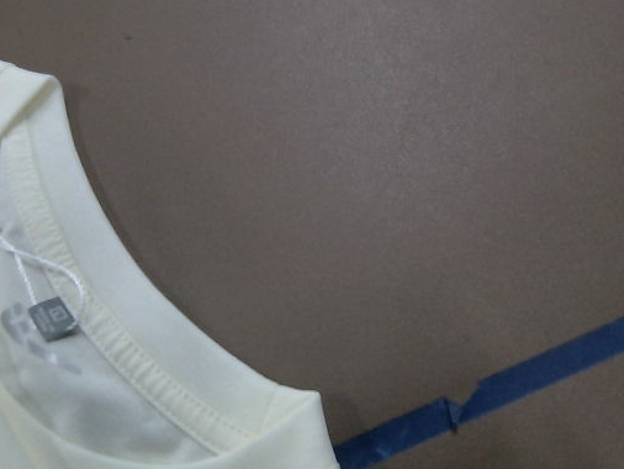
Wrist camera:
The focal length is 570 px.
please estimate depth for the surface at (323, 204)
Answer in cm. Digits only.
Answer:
20.7
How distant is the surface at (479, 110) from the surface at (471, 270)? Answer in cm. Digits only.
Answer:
6.2
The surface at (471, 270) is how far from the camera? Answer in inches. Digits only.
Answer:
7.6
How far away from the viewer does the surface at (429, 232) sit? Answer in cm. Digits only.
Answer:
19.8
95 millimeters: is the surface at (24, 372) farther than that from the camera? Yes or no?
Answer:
Yes
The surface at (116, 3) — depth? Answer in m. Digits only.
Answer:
0.248
